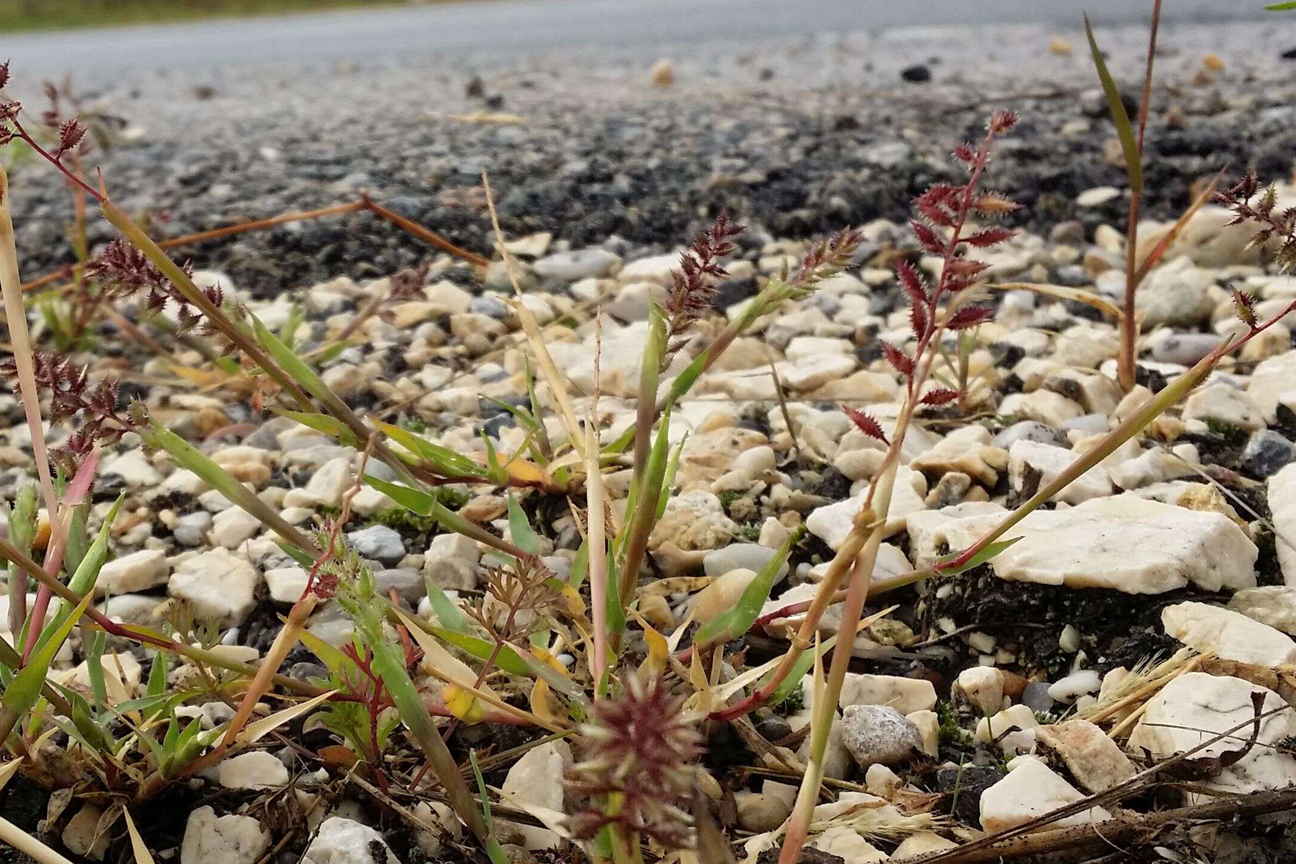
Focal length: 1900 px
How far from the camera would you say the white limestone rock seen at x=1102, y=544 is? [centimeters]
24.0 cm.
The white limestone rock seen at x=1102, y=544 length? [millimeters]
44 mm.
